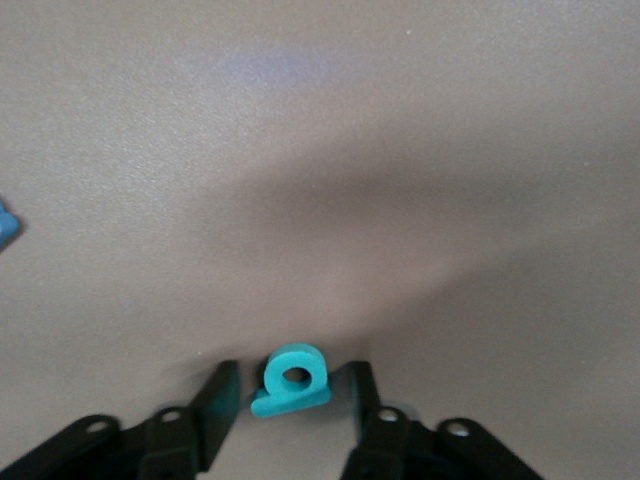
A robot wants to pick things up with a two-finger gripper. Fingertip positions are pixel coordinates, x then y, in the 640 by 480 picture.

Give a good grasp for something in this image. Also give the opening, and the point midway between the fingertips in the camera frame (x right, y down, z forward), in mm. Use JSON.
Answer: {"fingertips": [[275, 319], [300, 426]], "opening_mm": 47, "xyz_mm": [-14, 53, 153]}

